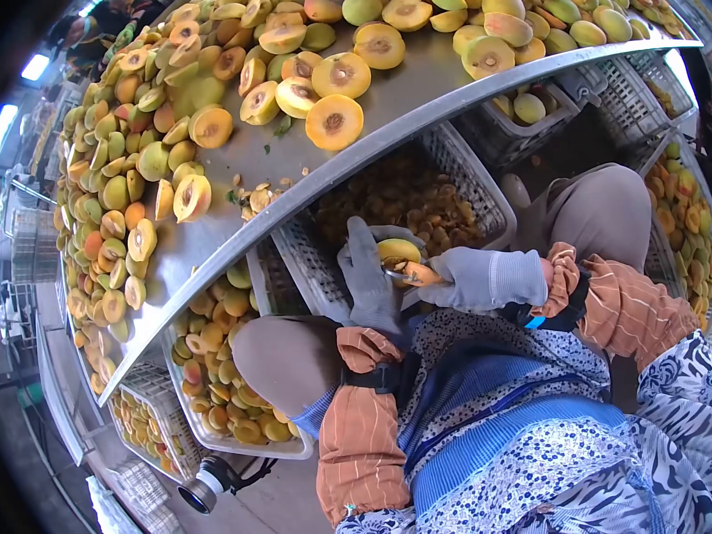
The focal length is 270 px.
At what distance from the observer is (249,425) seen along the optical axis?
0.486 m

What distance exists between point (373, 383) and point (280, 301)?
33.3 centimetres

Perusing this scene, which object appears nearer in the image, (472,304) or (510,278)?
(510,278)

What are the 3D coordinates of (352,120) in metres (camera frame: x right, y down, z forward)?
(-0.007, -0.153, 0.257)

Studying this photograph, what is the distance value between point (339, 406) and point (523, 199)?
0.583 m

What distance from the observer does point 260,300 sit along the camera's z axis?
0.465 metres

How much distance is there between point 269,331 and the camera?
0.296 metres

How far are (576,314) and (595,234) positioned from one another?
3.73 inches

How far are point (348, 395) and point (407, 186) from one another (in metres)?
0.449

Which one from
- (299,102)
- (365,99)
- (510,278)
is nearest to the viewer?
(510,278)

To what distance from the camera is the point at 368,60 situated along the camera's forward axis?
0.831 feet

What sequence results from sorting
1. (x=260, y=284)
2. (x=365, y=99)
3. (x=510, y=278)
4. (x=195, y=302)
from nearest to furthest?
(x=510, y=278) < (x=365, y=99) < (x=260, y=284) < (x=195, y=302)

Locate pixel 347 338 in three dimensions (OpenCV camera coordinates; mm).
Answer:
(-10, 73, 272)

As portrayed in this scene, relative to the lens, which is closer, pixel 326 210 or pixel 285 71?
pixel 285 71

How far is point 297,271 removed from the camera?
0.445m

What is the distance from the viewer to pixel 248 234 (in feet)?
0.860

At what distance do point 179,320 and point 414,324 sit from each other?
509mm

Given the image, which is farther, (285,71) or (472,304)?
(285,71)

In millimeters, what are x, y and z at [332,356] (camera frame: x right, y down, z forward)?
(-31, 109, 322)

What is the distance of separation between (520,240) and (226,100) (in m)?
0.619

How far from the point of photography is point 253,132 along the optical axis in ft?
1.065

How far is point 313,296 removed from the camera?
440 mm

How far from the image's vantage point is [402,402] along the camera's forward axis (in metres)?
0.324
